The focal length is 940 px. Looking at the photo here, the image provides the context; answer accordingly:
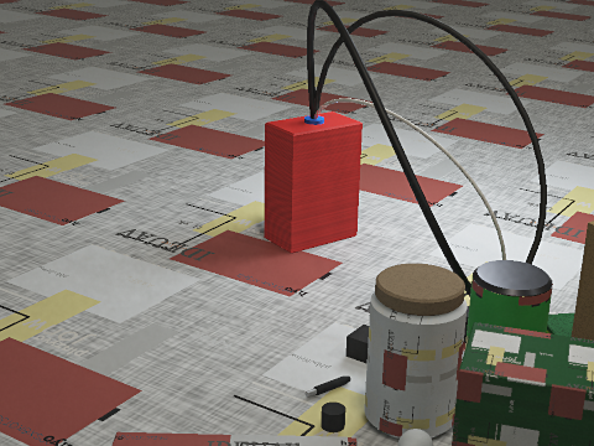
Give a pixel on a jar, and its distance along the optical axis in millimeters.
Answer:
(415, 348), 767 millimeters

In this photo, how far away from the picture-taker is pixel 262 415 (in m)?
0.839

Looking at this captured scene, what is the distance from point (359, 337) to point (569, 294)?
0.298 m

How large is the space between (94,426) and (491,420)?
16.81 inches

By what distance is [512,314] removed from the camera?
2.747ft

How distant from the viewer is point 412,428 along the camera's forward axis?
79.4 centimetres

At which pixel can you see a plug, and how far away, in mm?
(328,385), 873 mm

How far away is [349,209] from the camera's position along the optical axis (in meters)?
1.205

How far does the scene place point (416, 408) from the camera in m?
0.787

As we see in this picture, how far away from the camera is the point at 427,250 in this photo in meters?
1.189

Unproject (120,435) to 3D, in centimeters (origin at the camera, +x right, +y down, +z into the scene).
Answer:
(-13.6, 16.4, 73.9)

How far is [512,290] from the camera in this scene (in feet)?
2.732

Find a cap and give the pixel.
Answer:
(333,416)

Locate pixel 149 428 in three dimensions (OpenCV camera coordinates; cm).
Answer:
(-12.7, 17.6, 82.0)

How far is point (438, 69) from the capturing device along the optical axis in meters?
2.176
